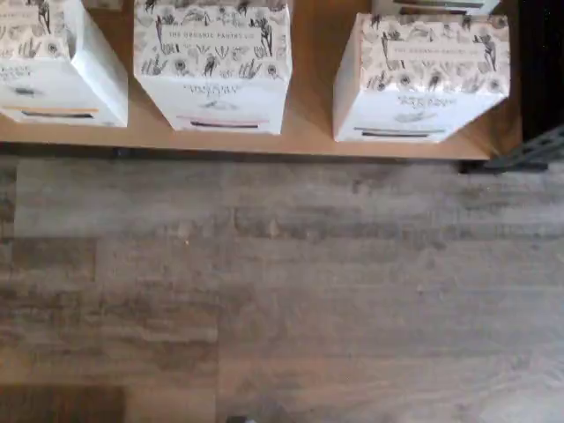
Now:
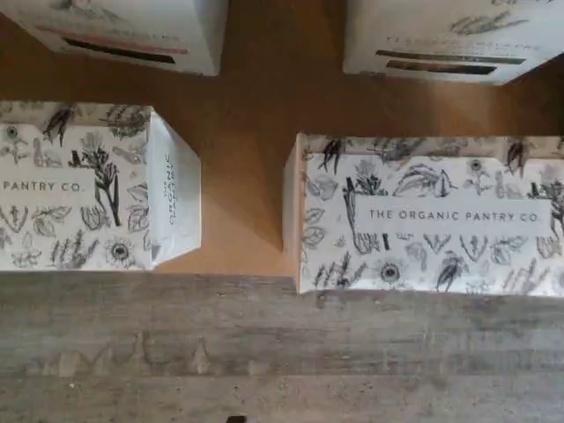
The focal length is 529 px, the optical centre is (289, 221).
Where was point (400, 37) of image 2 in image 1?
out of view
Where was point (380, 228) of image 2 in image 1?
[400, 57]
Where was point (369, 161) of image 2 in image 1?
[394, 24]
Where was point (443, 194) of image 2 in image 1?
[431, 40]
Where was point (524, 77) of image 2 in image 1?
hidden
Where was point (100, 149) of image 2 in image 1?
[263, 18]
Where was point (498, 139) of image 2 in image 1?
[457, 15]
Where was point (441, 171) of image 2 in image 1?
[430, 28]
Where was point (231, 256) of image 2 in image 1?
[299, 141]
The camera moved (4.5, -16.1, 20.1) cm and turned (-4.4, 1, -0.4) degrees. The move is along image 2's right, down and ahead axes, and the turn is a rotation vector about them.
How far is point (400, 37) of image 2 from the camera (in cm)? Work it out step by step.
Same point in image 1: out of view, so can't triangulate
Estimated depth ~ 30.7 cm
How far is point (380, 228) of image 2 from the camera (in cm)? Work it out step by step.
Same point in image 1: (400, 57)
Lens distortion: small
With the camera's turn undone = (400, 57) rotated by (4.4, -1, 0.4) degrees = (395, 13)
Disparity in y = 13 - 228 = -215 px
Pixels from centre = 13 - 221 = -208 px
Depth = (focal length * move down - pixels from centre * move ahead) / disparity = (529 * (-16.1) - (-208) * 20.1) / (-215) = (-8516.9 - (-4180.8)) / (-215) = -4336.1 / (-215) = 20.2 cm
